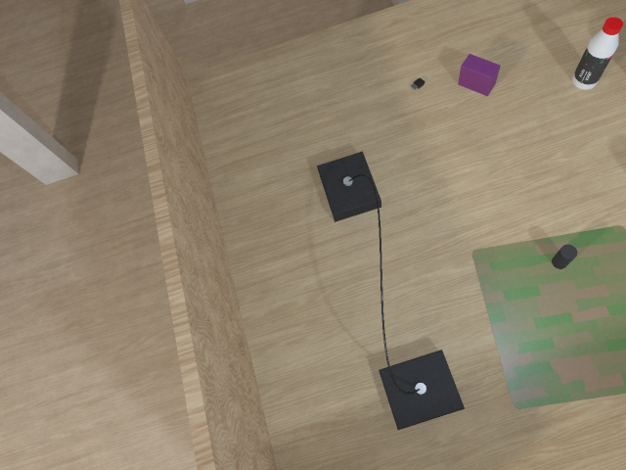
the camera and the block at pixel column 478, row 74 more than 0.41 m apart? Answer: yes
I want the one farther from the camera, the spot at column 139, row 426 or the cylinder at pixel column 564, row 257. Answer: the spot at column 139, row 426
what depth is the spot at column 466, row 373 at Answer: 0.779 m
